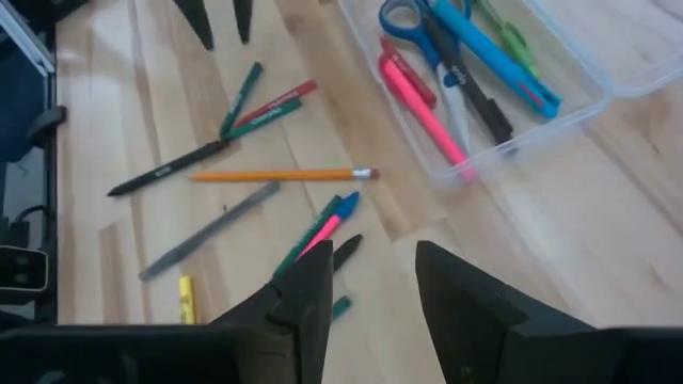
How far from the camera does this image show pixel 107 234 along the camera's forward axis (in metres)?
0.35

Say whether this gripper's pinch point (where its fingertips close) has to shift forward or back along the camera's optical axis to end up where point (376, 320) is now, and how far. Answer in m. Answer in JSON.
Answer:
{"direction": "forward", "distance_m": 0.131}

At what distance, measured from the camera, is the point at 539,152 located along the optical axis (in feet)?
0.80

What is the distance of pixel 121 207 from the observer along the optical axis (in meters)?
0.35

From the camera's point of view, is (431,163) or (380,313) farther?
(431,163)

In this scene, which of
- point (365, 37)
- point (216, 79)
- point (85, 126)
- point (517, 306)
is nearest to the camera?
point (517, 306)

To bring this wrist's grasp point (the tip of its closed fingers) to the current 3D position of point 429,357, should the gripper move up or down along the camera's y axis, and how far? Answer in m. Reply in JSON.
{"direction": "down", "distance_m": 0.087}

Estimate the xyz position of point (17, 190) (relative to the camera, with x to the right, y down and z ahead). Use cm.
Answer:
(-39.1, -0.5, 41.3)

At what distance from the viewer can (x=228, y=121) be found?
1.129ft

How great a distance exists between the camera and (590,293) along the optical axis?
208 millimetres

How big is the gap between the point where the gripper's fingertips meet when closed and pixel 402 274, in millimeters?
146

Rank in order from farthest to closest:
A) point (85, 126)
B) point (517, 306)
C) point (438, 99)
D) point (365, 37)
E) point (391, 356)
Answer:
point (85, 126) → point (365, 37) → point (438, 99) → point (391, 356) → point (517, 306)

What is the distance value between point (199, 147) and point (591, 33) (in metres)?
0.35

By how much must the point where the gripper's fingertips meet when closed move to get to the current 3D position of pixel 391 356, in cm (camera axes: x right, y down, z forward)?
(2.2, 8.9, 12.1)

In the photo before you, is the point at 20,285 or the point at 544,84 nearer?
the point at 544,84

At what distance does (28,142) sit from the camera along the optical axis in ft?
1.44

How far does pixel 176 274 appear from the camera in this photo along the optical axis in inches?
11.97

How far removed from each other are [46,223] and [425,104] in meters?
0.42

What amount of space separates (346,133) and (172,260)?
192 millimetres

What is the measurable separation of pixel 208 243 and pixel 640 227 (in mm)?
317

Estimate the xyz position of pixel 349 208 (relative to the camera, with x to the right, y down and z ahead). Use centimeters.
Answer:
(0.5, 1.1, 26.8)

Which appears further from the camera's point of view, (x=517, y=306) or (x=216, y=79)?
(x=216, y=79)

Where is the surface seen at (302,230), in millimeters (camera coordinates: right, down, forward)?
(-32, 29, 281)

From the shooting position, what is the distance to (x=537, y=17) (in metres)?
0.28

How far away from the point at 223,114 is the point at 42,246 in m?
0.23

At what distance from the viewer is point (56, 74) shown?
19.05 inches

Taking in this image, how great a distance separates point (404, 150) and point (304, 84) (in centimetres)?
12.3
